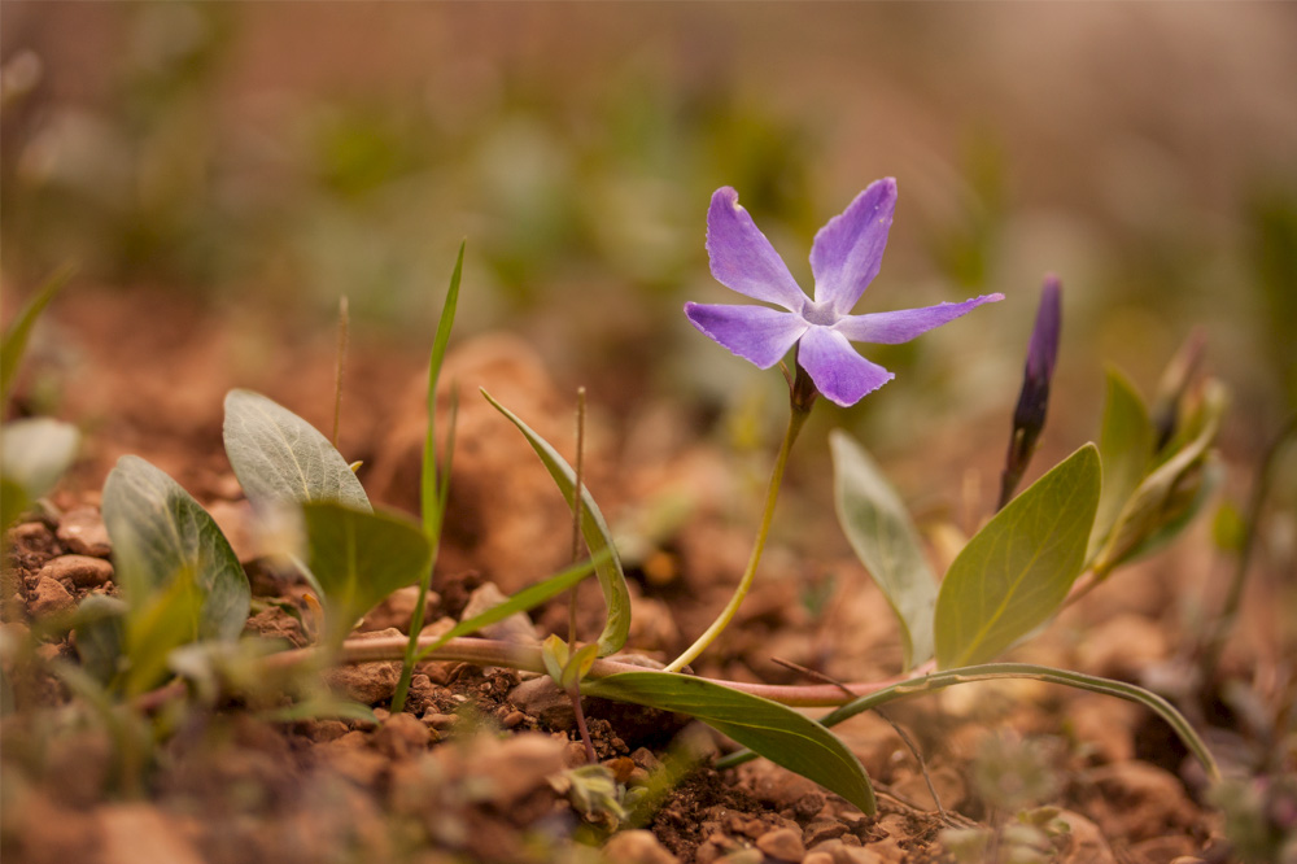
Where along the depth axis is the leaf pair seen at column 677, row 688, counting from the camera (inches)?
Around 6 in.
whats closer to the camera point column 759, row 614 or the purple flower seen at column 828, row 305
The purple flower seen at column 828, row 305.
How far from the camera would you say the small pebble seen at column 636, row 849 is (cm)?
Around 15 cm.
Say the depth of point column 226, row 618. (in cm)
Around 15 cm.
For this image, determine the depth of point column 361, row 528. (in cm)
Around 14 cm.
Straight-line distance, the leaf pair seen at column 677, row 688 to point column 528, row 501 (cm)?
Around 7 cm.
